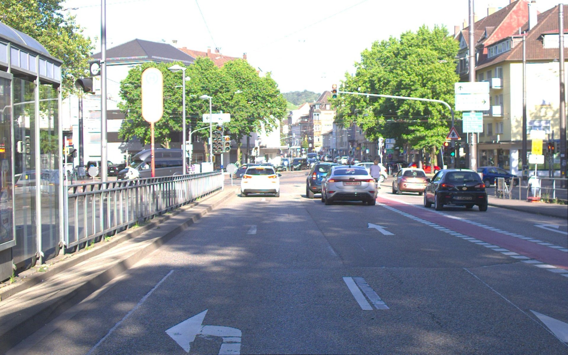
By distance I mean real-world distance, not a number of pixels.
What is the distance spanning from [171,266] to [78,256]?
1786 millimetres

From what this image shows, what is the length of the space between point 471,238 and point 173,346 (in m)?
13.8

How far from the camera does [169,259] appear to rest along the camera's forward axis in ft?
54.0

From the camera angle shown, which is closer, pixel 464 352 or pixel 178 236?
pixel 464 352

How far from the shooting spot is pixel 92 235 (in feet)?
50.3

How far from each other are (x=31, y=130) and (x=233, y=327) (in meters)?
3.85

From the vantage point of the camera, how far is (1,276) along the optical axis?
10.4m

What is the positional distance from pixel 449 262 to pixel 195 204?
58.5 feet

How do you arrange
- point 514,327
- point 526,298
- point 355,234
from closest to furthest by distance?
point 514,327
point 526,298
point 355,234

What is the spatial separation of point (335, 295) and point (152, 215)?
10913 mm

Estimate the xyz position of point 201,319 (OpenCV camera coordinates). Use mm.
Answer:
(-803, 1430, 10049)

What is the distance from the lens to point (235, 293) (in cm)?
1210

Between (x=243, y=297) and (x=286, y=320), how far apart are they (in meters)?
1.75

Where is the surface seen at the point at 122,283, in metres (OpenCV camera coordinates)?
(-2.06, 1.40, 13.03)

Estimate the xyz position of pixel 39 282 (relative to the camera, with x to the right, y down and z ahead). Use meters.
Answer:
(-2.69, 1.20, 11.25)

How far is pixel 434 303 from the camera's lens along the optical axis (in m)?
11.4

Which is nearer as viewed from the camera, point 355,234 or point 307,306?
point 307,306

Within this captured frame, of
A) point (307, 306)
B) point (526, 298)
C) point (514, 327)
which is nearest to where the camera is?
point (514, 327)

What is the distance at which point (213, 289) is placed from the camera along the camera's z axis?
1247 cm

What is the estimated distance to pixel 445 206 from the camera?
112 feet

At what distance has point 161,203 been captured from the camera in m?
23.9

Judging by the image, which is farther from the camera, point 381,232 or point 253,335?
point 381,232

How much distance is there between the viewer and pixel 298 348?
8519mm
